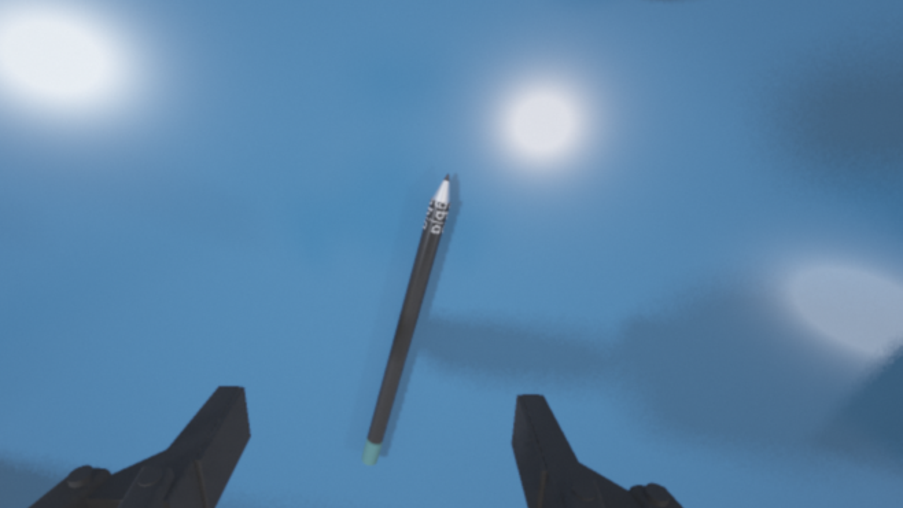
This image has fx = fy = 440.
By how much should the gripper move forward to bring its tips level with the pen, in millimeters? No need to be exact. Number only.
57

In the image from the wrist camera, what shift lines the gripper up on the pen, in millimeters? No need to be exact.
right 7, then up 1

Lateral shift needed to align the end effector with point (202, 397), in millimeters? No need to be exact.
left 90

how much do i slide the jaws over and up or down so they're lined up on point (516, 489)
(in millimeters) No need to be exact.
right 62, then down 103

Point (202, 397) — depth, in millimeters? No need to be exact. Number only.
205

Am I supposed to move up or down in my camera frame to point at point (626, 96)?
up

